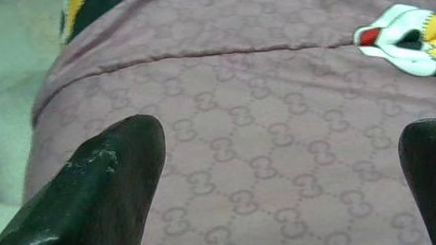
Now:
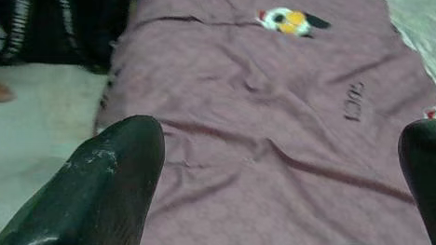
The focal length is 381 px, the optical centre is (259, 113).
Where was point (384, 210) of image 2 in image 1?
out of view
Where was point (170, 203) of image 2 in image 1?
out of view
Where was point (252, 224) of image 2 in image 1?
out of view
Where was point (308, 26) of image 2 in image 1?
out of view
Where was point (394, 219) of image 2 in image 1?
out of view
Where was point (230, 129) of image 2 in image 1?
out of view
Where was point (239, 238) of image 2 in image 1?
[261, 12]
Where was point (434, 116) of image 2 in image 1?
out of view
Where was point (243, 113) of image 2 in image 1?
out of view
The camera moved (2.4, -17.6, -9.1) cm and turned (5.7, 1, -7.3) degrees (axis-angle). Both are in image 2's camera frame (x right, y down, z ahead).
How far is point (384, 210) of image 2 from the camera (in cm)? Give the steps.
In image 1: out of view, so can't triangulate
Estimated depth ≈ 44.3 cm
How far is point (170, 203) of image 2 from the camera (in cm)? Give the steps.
In image 1: out of view, so can't triangulate
Estimated depth ≈ 40.2 cm
